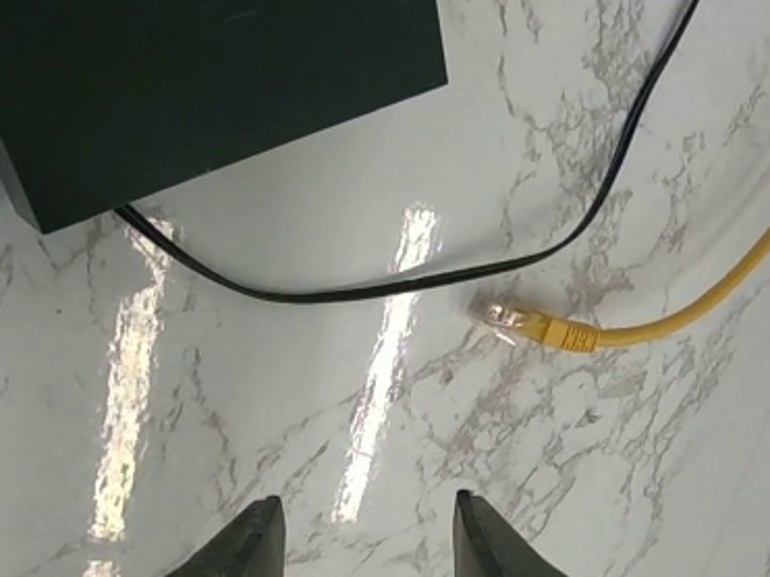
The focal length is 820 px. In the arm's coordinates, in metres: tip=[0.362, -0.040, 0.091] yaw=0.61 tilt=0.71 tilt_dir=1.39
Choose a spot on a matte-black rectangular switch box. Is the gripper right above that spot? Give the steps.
Matte-black rectangular switch box: pixel (146, 46)
Going straight down, the gripper lands at: (201, 374)
Error right in the picture ≈ -0.015 m
Error up in the picture ≈ 0.079 m
Picture right, in the arm's axes = (cos(yaw), sin(yaw)) = (cos(0.61), sin(0.61)) = (0.820, 0.573)
Picture up, in the arm's axes = (-sin(yaw), cos(yaw)) = (-0.573, 0.820)
Move = error right × picture right + error up × picture up = -0.015 × (0.820, 0.573) + 0.079 × (-0.573, 0.820) = (-0.058, 0.056) m
New position = tip + move = (0.362, -0.040) + (-0.058, 0.056) = (0.304, 0.016) m
Length of the move = √((-0.058)² + 0.056²) = 0.081 m
Lined up (within 0.02 m)? 0.081 ≥ 0.02, so no
